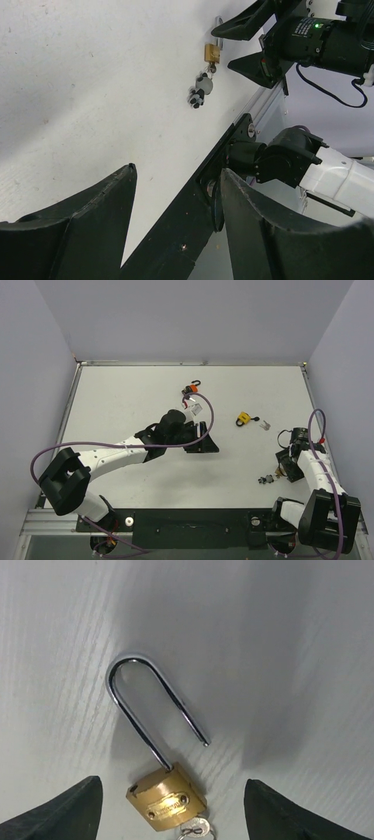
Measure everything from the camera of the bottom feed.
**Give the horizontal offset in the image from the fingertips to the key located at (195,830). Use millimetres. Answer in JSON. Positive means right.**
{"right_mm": 12}

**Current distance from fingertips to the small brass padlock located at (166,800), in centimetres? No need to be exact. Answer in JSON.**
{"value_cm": 1}

